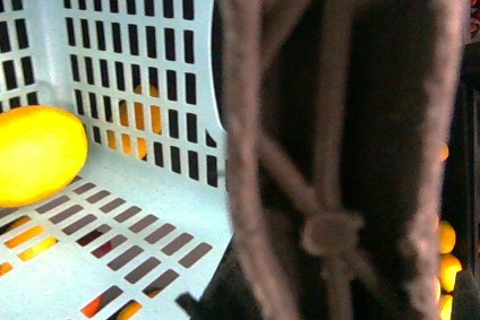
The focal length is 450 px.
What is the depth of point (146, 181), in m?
0.32
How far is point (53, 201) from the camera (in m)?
0.31
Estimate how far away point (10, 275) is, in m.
0.25
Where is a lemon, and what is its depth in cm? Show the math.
Location: (24, 156)
Opposite edges: (0, 113), (43, 199)
Apparent size = √((43 − 0)² + (199 − 113)²) = 96 px
Actual size ≈ 6.3 cm
Depth = focal length × actual size ÷ apparent size = 450 × 6.3 ÷ 96 = 29.5 cm
